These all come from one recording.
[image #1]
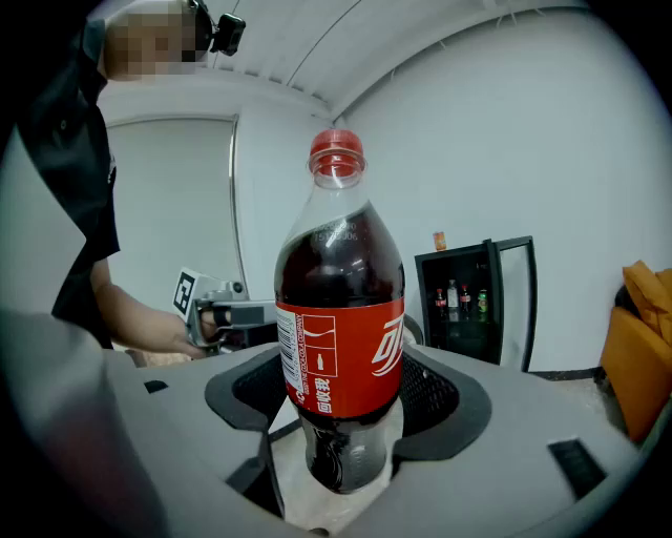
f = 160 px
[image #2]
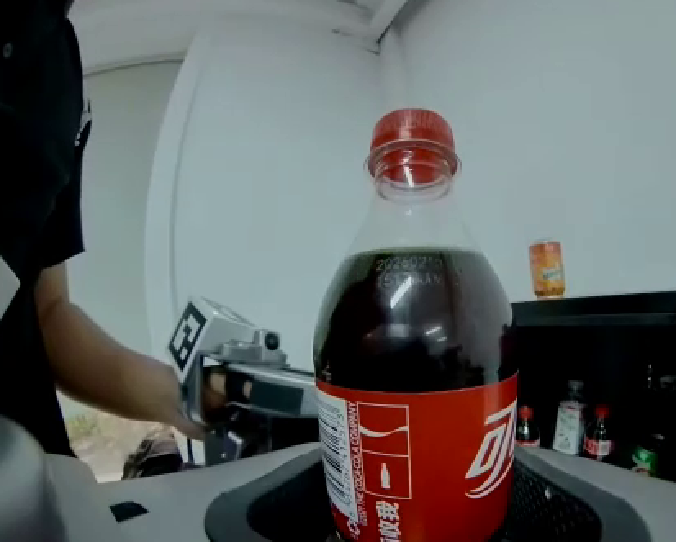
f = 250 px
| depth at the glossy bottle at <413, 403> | 4.7 centimeters |
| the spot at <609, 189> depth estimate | 35.4 centimeters |
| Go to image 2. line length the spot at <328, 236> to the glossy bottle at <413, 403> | 99.4 centimeters |
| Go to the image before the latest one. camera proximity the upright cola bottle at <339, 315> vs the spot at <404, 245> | the upright cola bottle at <339, 315> |
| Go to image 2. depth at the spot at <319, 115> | 114.3 centimeters |
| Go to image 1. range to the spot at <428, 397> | 6.3 centimeters |
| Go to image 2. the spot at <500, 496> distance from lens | 4.1 centimeters |
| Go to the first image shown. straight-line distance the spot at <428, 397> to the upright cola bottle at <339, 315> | 6.7 centimeters |
